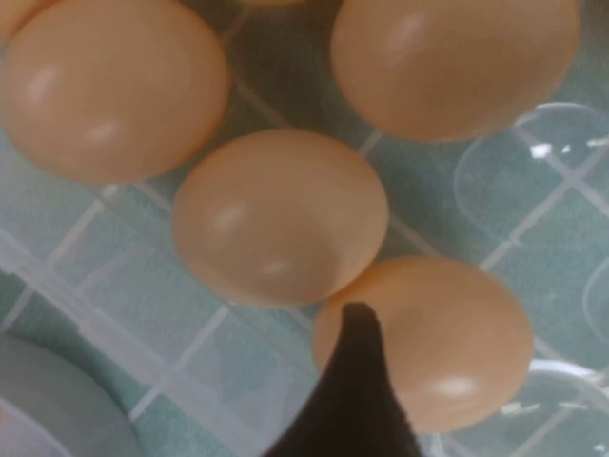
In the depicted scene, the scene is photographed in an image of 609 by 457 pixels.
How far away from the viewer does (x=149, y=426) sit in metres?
0.174

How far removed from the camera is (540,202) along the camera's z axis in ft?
0.485

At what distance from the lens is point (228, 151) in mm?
126

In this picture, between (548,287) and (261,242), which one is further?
(548,287)

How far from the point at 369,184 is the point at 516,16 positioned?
4.3 centimetres

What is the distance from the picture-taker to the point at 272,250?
0.396 feet

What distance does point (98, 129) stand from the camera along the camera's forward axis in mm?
120

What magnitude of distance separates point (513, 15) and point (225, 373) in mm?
116

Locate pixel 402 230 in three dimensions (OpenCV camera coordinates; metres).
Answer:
(0.028, -0.001, 0.154)

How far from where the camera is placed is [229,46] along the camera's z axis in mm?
150

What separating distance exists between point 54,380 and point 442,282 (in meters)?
0.104

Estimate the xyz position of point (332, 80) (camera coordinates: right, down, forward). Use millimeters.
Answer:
(9, -40, 149)

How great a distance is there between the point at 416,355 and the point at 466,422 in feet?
0.068

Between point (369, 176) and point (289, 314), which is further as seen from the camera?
point (289, 314)

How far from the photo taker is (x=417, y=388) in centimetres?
12.4

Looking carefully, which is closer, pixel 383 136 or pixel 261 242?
pixel 261 242

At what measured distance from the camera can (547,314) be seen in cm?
15.3

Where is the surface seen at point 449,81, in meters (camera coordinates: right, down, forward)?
(0.030, -0.030, 0.113)

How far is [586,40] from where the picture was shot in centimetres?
13.9

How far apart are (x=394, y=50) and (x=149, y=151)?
0.055 metres

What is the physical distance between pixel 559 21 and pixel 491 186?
0.048 meters
